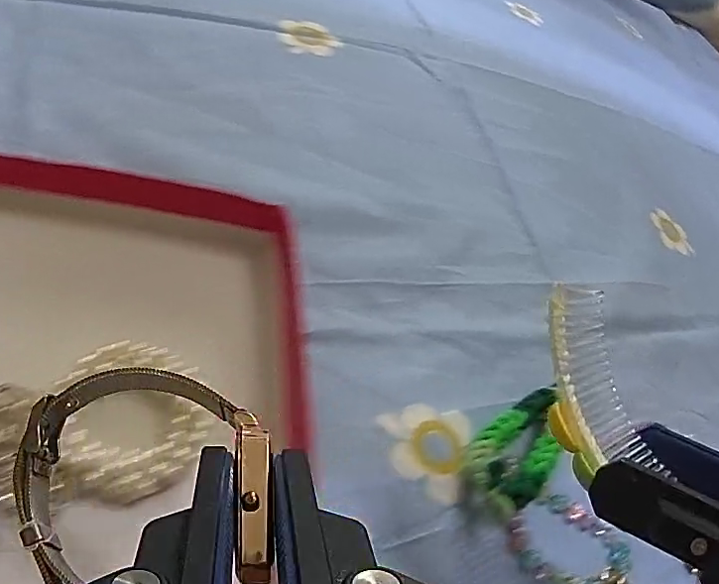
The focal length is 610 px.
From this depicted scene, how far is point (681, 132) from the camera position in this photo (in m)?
0.639

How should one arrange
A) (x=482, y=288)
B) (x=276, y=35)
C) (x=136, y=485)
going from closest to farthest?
1. (x=136, y=485)
2. (x=482, y=288)
3. (x=276, y=35)

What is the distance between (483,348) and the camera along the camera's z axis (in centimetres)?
30.1

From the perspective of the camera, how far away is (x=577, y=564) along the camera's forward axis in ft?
0.806

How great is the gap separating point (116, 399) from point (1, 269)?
0.250 feet

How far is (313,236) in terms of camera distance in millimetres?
298

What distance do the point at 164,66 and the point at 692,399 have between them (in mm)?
388

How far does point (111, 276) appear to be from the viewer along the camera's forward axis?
0.238 m

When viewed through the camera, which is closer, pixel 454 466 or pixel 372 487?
pixel 372 487

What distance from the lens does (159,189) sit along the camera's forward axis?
251 mm

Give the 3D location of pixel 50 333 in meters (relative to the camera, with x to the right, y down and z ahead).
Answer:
(-0.117, 0.015, 0.211)

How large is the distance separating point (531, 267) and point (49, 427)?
0.290 m

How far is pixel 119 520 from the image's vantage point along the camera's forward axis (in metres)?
0.180

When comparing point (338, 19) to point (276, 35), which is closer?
point (276, 35)

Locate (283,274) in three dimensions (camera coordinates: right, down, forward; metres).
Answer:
(-0.032, -0.007, 0.253)

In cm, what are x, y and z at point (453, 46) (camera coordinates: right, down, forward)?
(8.6, -20.8, 49.1)

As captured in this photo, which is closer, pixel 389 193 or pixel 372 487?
pixel 372 487

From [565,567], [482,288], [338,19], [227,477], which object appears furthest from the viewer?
[338,19]

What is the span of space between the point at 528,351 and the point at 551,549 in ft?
0.347

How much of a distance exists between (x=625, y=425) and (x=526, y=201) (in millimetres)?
225

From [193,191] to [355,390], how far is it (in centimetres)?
10.9

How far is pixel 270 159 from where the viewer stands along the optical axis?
0.319 m

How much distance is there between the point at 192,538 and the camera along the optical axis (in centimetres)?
8.6
